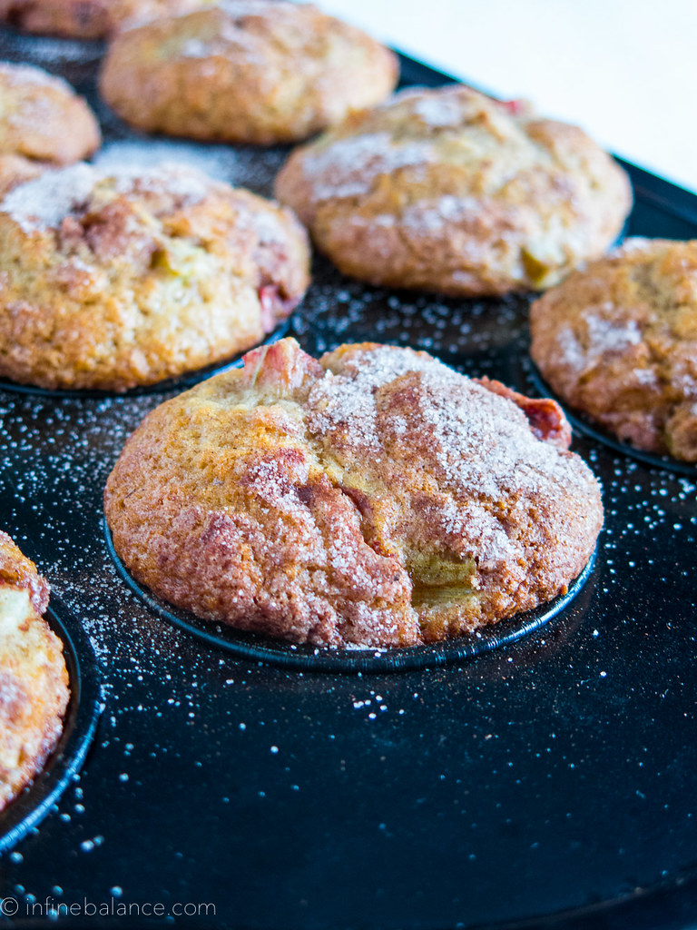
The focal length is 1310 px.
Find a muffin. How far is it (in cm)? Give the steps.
Position in the image: (354, 499)
Edges: (105, 495), (599, 506)
Apparent size = sqrt((599 - 105)^2 + (506 - 495)^2) = 494 px
True size: about 7.9 cm
Distance from the camera = focal length * true size / apparent size = 1310 * 7.9 / 494 = 20.9 cm
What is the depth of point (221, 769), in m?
0.19
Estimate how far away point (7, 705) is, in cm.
18.1
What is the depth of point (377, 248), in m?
0.28
